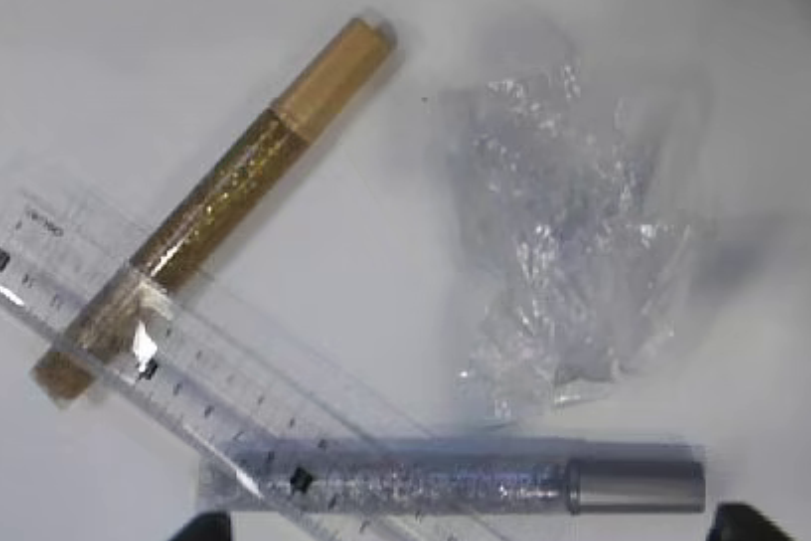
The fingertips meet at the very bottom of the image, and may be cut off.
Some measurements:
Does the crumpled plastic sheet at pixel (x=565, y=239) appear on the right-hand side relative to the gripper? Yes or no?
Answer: yes
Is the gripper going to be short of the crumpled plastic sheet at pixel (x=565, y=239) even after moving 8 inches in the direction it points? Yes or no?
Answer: no
